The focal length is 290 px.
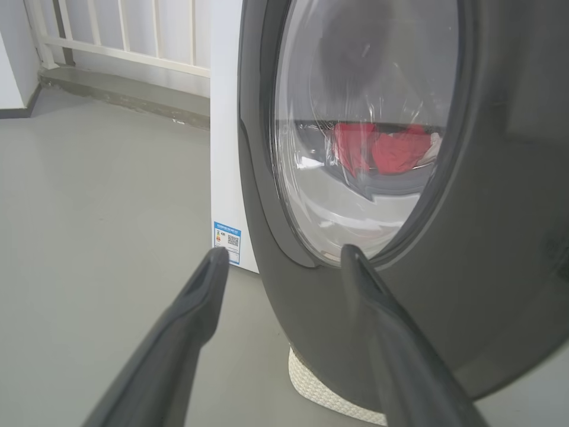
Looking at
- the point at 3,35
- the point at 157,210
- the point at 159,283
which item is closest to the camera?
the point at 159,283

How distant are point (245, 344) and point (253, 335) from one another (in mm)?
23

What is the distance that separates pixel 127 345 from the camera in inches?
20.33

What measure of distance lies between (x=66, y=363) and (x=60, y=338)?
2.23 inches

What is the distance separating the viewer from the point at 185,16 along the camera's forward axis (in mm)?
1107

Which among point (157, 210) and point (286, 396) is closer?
point (286, 396)

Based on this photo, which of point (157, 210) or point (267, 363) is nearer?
point (267, 363)

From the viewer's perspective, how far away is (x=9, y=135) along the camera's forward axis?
3.628 ft

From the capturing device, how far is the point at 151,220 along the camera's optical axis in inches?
31.47

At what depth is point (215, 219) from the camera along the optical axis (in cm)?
62.2

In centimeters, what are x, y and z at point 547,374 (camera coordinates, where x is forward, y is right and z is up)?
(56.6, 53.8, -33.0)

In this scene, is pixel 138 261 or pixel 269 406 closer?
pixel 269 406

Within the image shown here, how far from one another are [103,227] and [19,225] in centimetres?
21.7

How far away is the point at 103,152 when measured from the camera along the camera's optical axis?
1.064 metres

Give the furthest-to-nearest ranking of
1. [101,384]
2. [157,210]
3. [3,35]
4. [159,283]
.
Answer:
1. [3,35]
2. [157,210]
3. [159,283]
4. [101,384]

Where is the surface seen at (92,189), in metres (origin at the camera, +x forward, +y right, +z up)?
(0.880, -0.603, 0.075)

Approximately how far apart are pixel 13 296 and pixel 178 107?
38.18 inches

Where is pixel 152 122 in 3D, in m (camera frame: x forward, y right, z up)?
(1.290, -0.605, 0.416)

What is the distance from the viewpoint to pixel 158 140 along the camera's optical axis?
1.177m

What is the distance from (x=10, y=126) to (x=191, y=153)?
82.0cm

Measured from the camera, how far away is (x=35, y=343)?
496mm

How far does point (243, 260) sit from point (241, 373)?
0.775 ft

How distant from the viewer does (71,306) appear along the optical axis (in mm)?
565
